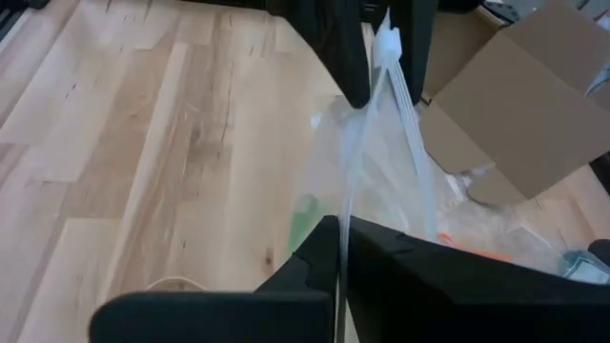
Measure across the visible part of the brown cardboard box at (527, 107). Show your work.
True size: about 15.7 cm
Edges: (487, 43), (568, 173)
Apparent size = sqrt((568 - 487)^2 + (173 - 43)^2) = 153 px
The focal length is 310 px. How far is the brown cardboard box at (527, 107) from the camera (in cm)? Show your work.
Distance = focal length * true size / apparent size = 310 * 15.7 / 153 = 31.8 cm
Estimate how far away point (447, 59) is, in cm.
38.6
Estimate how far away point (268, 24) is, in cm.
44.6
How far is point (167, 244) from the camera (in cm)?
26.0
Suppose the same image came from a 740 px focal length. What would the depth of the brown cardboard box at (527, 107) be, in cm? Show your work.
Distance = focal length * true size / apparent size = 740 * 15.7 / 153 = 75.9 cm
